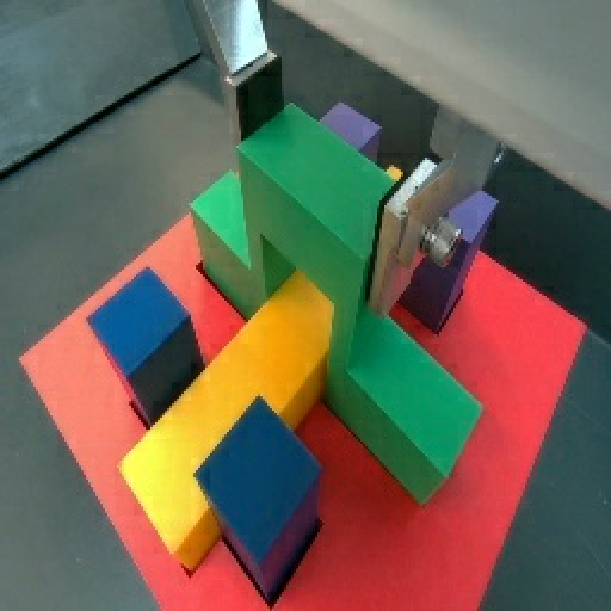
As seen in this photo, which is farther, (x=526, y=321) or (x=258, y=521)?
(x=526, y=321)

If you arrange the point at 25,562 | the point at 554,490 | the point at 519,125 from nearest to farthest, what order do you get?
the point at 519,125 < the point at 25,562 < the point at 554,490

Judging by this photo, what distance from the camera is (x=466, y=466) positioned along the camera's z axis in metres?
0.178

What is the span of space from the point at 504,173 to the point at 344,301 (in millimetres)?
212

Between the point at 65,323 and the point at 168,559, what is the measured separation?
0.122 metres

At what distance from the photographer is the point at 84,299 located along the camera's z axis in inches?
11.35

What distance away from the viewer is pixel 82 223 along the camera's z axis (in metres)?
0.327

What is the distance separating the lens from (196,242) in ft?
0.802

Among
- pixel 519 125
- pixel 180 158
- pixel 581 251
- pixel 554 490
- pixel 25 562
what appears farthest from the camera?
pixel 180 158

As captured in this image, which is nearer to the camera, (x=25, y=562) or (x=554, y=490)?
(x=25, y=562)

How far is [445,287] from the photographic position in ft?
0.629

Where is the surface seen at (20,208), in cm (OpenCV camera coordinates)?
(-25.2, -6.5, 33.4)

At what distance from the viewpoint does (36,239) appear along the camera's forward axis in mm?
317

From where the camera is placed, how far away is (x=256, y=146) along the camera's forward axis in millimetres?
144

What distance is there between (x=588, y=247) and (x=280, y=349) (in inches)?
9.19

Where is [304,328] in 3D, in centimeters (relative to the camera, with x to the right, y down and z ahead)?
(0.3, 0.8, 18.0)

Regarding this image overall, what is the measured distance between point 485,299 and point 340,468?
0.121m

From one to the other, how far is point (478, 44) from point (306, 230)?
7.9cm

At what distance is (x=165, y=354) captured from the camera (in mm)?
150

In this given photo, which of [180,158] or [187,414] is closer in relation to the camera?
[187,414]

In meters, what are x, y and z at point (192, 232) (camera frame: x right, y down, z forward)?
(-0.071, -0.036, 0.249)

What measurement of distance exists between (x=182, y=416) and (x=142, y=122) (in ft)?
1.056

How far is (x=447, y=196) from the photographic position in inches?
4.12
